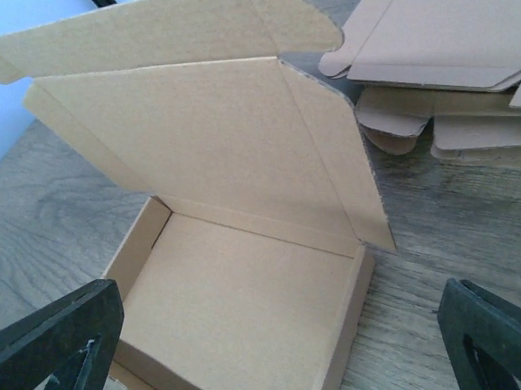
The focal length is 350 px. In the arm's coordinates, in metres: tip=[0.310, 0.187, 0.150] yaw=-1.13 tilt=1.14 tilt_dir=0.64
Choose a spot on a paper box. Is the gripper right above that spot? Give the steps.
Paper box: pixel (242, 268)
Spot straight below the gripper: (380, 374)
Gap right in the image: about -0.093 m
Gap up in the image: about 0.078 m
Image right, in the arm's axes = (cos(yaw), sin(yaw)) = (cos(-1.13), sin(-1.13)) = (0.427, -0.904)
Image up, in the arm's axes = (-sin(yaw), cos(yaw)) = (0.904, 0.427)
Move = gap right * image right + gap up * image up = -0.093 * (0.427, -0.904) + 0.078 * (0.904, 0.427) = (0.031, 0.117) m
Goal = tip + move = (0.310, 0.187) + (0.031, 0.117) = (0.341, 0.304) m
Length of the move = sqrt(0.031^2 + 0.117^2) = 0.121 m
Lined up (within 0.02 m)? 0.121 >= 0.02, so no
